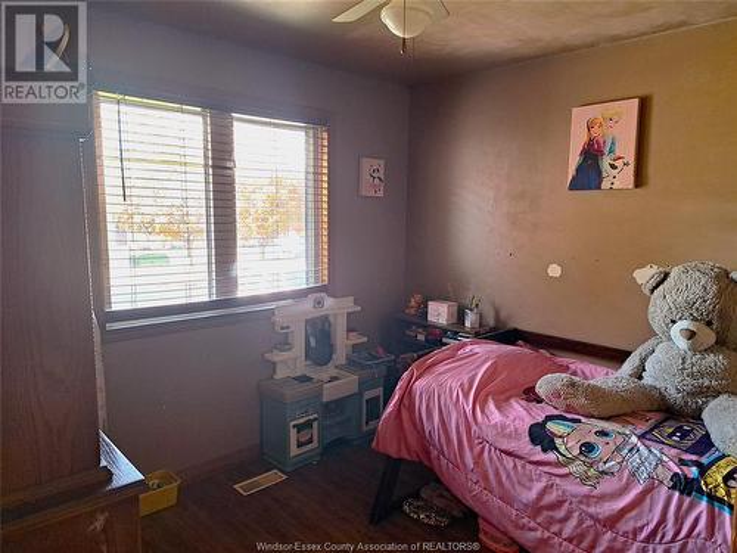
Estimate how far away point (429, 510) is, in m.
2.40
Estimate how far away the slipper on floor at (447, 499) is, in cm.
248.6
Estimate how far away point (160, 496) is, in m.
2.48
